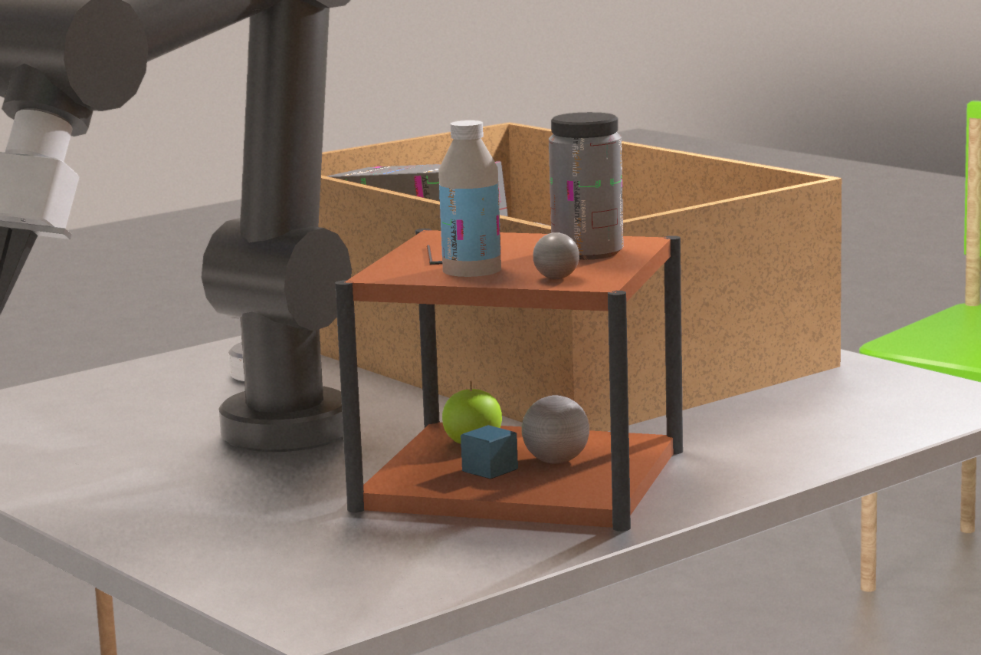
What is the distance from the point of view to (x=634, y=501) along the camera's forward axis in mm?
2039

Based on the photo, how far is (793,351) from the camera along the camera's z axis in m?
2.440

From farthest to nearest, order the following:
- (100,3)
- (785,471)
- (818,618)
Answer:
(818,618) → (785,471) → (100,3)

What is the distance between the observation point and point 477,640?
3.824m

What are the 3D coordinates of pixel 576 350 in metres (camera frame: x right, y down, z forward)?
(0.089, 0.024, 2.236)

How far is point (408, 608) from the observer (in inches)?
71.71

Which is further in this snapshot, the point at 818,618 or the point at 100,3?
the point at 818,618

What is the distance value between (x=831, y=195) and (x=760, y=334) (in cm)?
17.8

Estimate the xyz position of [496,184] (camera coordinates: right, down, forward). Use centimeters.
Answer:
(0.5, -13.3, 201.3)

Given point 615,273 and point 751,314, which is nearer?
point 615,273

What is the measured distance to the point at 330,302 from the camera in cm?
226.0

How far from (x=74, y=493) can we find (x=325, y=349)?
0.532 meters

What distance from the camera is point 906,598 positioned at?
12.933 feet

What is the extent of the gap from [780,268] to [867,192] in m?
5.282

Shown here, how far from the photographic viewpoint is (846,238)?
6.870 m

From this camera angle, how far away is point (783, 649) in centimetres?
373.8

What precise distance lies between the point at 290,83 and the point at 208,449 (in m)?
0.392
